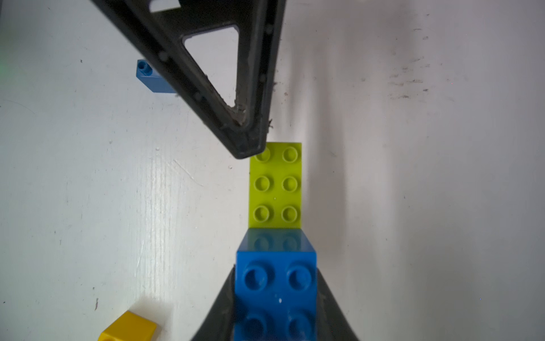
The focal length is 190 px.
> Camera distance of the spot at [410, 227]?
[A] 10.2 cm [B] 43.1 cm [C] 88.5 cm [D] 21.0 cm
D
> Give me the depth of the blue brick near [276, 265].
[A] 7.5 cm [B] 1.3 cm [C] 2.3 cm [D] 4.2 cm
A
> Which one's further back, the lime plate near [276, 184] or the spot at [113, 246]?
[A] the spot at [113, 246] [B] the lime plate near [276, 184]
A
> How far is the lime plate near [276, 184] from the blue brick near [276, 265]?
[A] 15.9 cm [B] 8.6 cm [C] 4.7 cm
C
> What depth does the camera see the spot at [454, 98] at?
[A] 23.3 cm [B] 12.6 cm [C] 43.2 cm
A
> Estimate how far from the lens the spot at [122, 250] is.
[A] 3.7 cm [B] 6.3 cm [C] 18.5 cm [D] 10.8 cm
C
